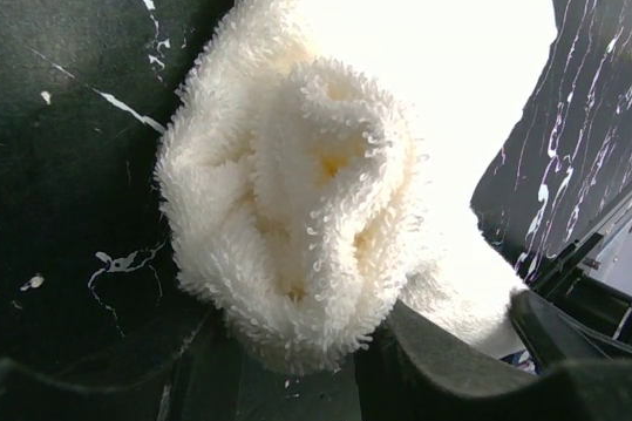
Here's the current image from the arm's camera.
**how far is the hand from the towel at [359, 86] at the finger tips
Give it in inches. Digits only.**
3

